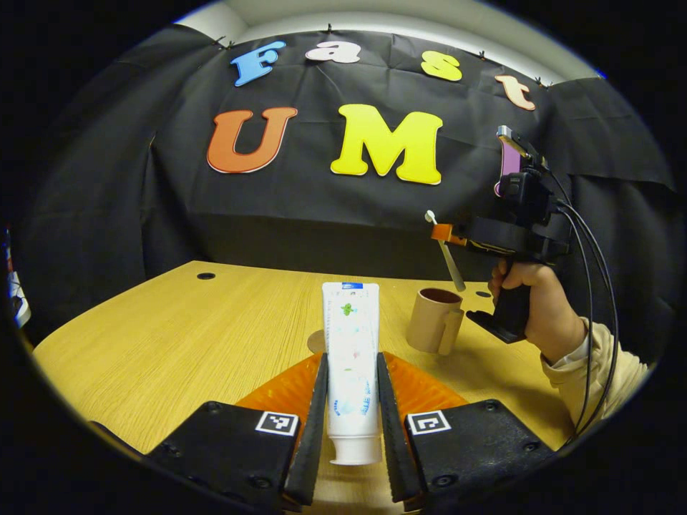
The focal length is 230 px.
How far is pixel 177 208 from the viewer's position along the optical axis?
57.7 centimetres

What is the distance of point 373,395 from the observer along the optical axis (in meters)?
0.112

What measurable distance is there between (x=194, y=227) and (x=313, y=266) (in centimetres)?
41.6

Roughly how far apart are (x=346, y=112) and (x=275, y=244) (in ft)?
1.711

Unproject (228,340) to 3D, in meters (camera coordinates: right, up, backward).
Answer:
(-0.172, -0.138, -0.289)

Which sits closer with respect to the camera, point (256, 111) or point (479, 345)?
point (479, 345)

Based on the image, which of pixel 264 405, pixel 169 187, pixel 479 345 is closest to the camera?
pixel 264 405

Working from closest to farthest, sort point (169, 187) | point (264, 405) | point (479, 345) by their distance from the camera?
point (264, 405) < point (479, 345) < point (169, 187)

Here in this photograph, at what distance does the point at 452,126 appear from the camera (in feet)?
1.938

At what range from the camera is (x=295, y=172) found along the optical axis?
0.615m

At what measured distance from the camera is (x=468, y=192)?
0.635m

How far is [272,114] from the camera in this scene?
1.873 ft

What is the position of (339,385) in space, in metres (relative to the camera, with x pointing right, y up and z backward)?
(-0.003, -0.086, -0.115)

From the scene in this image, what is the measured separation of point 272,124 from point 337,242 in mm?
480

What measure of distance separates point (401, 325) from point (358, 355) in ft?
0.976

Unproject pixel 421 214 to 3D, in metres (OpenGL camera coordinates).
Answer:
(0.240, 0.150, -0.663)

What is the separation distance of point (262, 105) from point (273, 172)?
295 mm

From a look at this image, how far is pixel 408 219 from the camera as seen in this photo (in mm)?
664

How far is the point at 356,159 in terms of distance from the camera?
62.2cm

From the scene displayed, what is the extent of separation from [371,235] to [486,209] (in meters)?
0.409

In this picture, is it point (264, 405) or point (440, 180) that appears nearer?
point (264, 405)

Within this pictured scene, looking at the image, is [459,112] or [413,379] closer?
[413,379]

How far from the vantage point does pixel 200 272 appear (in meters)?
0.556
